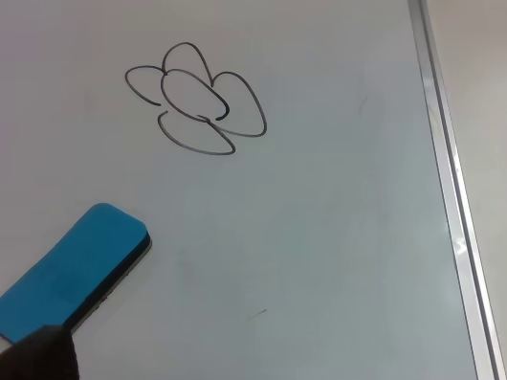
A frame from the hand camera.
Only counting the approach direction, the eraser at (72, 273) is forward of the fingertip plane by 26.9 cm.
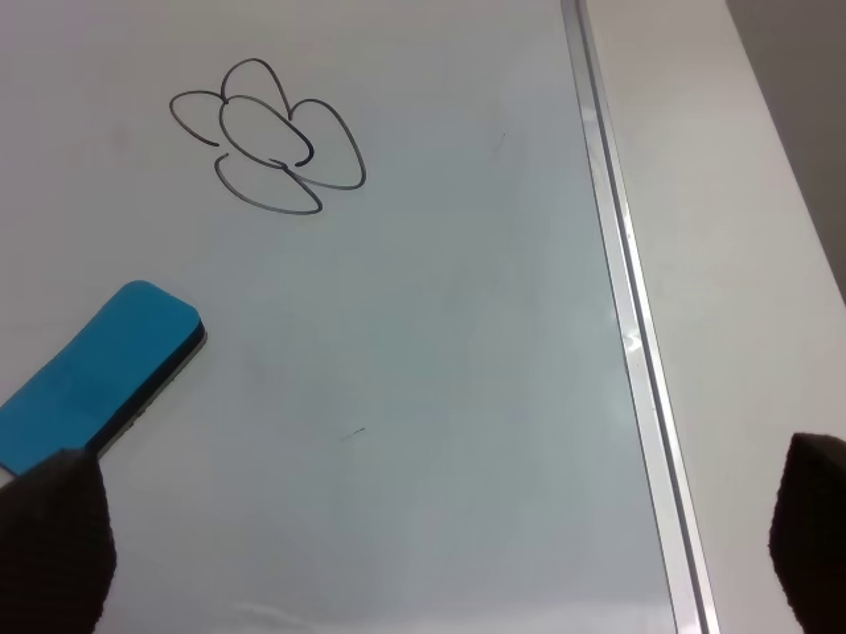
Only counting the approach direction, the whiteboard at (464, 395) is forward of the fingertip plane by 27.9 cm.
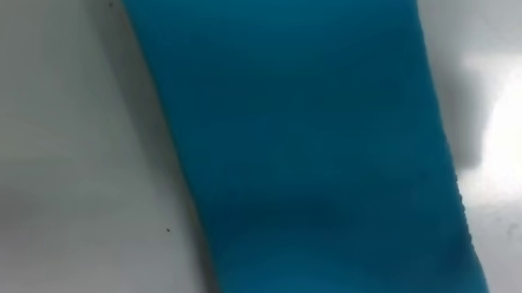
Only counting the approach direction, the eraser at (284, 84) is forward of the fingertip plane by 3.2 cm.
